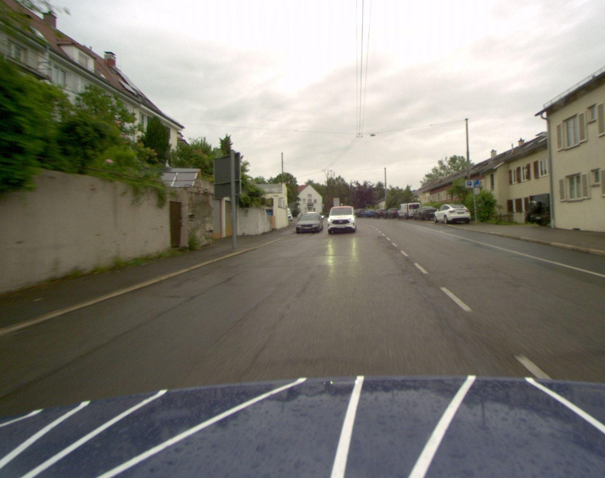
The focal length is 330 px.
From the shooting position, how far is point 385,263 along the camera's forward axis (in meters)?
10.2

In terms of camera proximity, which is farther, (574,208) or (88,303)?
(574,208)

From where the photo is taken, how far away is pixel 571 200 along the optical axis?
14.2 m

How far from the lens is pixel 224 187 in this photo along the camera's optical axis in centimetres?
1647

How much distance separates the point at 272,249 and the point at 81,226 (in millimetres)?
7933

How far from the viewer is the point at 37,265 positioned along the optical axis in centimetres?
867

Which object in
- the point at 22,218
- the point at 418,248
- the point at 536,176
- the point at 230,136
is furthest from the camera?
the point at 230,136

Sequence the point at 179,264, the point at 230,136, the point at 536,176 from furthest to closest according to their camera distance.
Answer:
the point at 230,136 → the point at 536,176 → the point at 179,264

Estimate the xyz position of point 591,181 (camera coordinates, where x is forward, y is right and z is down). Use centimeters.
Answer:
(1254, 1303, -252)

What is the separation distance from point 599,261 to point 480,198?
716 inches

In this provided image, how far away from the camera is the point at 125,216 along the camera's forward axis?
448 inches

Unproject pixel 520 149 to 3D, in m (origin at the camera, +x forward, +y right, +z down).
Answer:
(31.56, 23.83, -9.71)

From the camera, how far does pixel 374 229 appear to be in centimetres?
2688

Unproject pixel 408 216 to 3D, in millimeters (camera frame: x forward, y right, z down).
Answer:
(38008, 13005, -2729)

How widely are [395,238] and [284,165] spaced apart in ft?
118

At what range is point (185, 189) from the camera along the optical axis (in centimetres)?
1797

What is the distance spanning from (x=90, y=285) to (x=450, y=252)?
10.7 meters

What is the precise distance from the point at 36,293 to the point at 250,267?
4.97 meters

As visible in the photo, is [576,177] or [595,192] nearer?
[595,192]

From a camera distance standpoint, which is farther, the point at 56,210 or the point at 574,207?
the point at 574,207

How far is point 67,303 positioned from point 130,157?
6.81 meters

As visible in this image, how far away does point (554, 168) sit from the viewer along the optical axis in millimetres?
15225

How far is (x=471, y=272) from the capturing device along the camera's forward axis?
7.99 m
